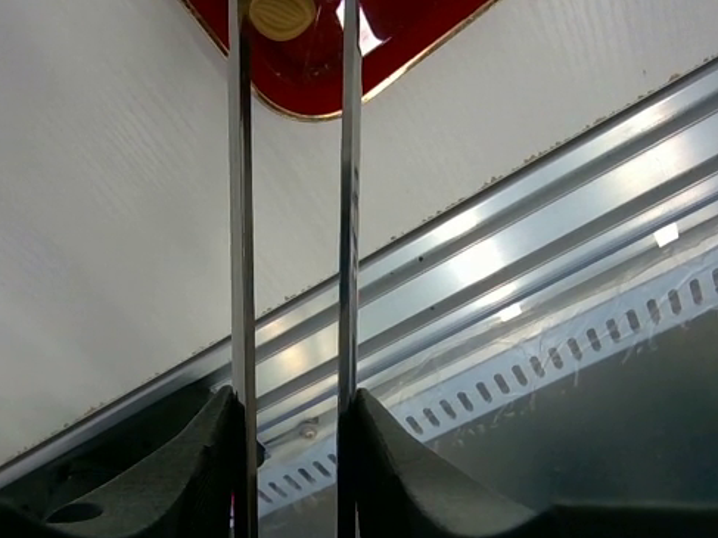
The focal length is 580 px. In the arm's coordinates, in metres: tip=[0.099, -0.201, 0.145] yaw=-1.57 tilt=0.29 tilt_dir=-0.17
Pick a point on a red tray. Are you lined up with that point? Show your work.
Red tray: at (412, 11)
Going straight down, the gripper lands at: (280, 203)
Error right in the image ≈ 0.051 m
Error up in the image ≈ 0.078 m
Image right, in the arm's axes = (cos(yaw), sin(yaw)) = (cos(-1.57), sin(-1.57)) = (0.001, -1.000)
Image up, in the arm's axes = (-sin(yaw), cos(yaw)) = (1.000, 0.001)
Move = error right × image right + error up × image up = 0.051 × (0.001, -1.000) + 0.078 × (1.000, 0.001) = (0.078, -0.051) m
Target = tip + move = (0.099, -0.201) + (0.078, -0.051) = (0.177, -0.252) m
Distance to move = √(0.078² + (-0.051)²) = 0.093 m
Lined up (within 0.02 m)? 0.093 ≥ 0.02, so no
